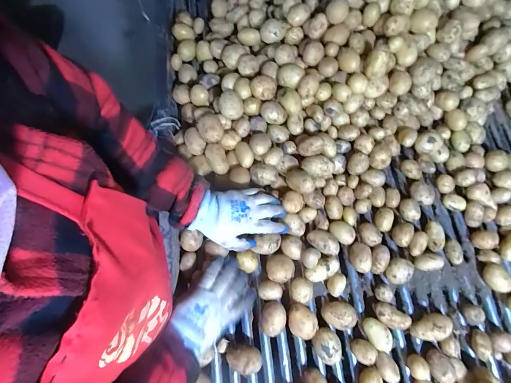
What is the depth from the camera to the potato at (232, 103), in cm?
58.5
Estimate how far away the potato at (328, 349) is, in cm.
50.5
